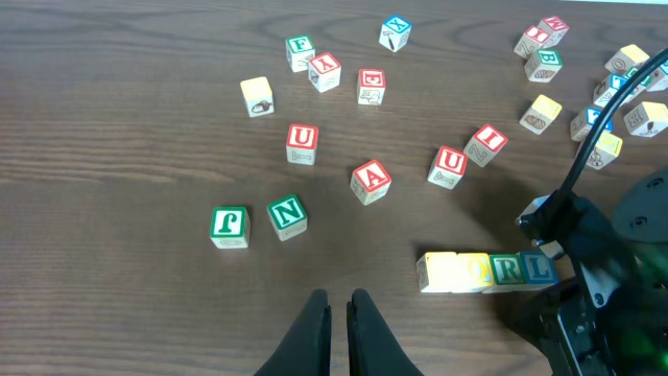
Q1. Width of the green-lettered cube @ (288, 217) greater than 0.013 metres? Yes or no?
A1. yes

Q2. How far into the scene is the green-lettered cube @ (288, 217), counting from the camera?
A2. 311 millimetres

